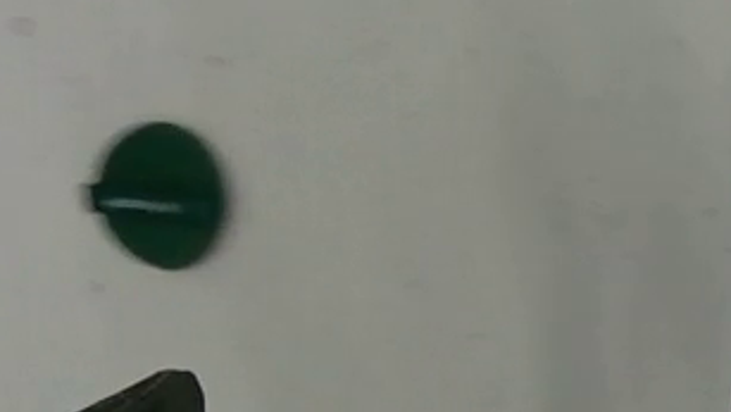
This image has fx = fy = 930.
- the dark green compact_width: 51 millimetres
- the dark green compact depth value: 320 millimetres
